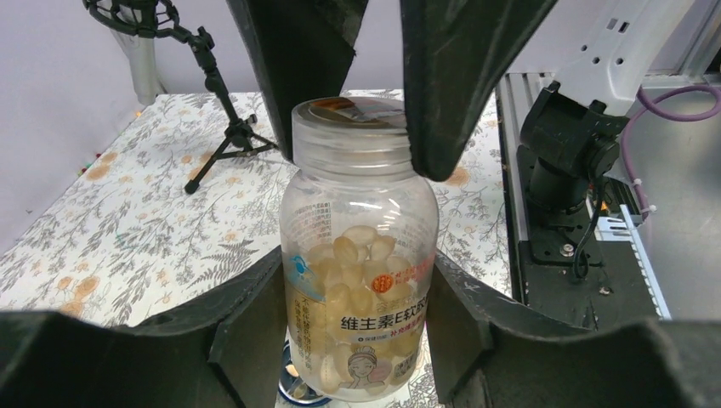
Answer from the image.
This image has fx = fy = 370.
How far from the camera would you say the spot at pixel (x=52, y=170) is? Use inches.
Around 24.3 in.

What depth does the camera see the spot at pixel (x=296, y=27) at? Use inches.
It's 4.7 in away.

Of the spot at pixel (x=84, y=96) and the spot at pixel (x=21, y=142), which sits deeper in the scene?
I'd go with the spot at pixel (x=84, y=96).

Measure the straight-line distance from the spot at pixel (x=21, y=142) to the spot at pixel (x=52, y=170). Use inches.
Somewhere around 2.4 in.

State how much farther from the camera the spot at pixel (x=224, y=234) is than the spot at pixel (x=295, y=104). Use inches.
The spot at pixel (x=224, y=234) sits 14.8 in further back.

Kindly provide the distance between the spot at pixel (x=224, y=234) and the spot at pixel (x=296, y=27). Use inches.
Close to 16.8 in.

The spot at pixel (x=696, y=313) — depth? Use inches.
Somewhere near 13.7 in.

